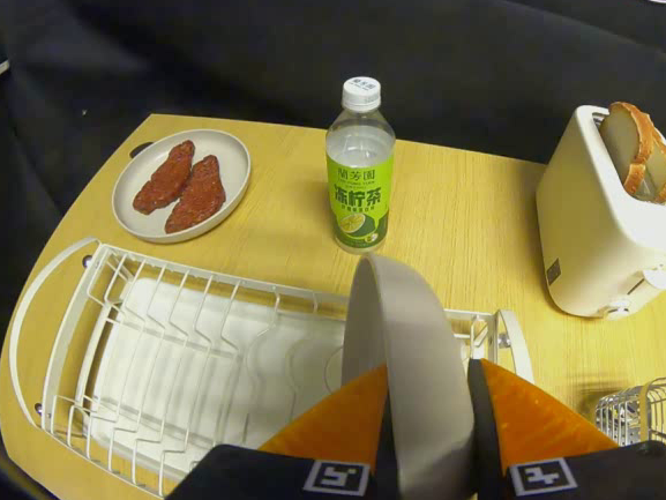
The distance between the lens and the green-labelled bottle located at (360, 166) is 31.2 centimeters.
Depth-wise, the surface at (506, 301) exceeds the surface at (343, 449) by 29.1 centimeters.
The distance from the camera to the surface at (389, 74) exceeds that to the surface at (562, 39) by 12.7 centimeters.
